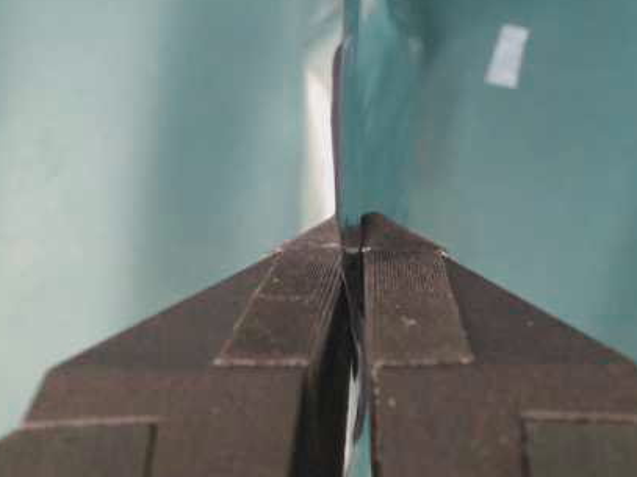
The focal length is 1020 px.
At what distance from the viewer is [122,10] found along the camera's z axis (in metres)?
0.301

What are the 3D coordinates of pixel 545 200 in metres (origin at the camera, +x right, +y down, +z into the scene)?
(0.073, -0.012, 0.326)

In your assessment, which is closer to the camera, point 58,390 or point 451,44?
point 58,390

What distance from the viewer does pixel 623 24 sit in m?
0.299

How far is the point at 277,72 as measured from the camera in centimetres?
30.8

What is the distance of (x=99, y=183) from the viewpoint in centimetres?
32.6

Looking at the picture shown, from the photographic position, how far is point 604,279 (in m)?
0.338

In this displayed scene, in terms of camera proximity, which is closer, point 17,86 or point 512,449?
point 512,449

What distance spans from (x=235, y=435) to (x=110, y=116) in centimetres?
25.1

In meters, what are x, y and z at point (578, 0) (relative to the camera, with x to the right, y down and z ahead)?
(0.077, -0.071, 0.297)

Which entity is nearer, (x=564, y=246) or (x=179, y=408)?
(x=179, y=408)

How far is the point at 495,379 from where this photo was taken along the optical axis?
0.084m

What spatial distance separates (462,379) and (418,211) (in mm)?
245

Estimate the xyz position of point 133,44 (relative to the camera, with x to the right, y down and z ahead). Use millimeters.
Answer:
(-55, -58, 305)

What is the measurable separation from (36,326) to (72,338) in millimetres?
13

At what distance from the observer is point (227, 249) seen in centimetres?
33.5

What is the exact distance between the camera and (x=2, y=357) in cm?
35.6

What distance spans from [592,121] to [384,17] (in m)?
0.075

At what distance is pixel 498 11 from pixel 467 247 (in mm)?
79

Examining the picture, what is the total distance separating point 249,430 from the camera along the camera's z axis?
0.077 metres
